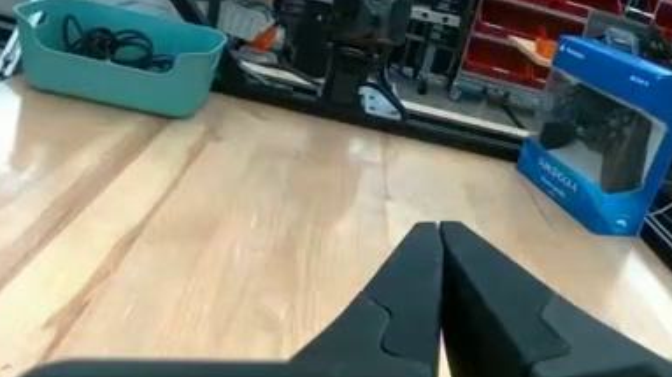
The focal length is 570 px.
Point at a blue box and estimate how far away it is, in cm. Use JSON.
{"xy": [616, 102], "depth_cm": 58.9}
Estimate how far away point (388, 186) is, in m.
0.576
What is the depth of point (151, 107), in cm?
58.3
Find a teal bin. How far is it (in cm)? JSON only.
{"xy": [169, 93], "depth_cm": 57.8}
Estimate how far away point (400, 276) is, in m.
0.080
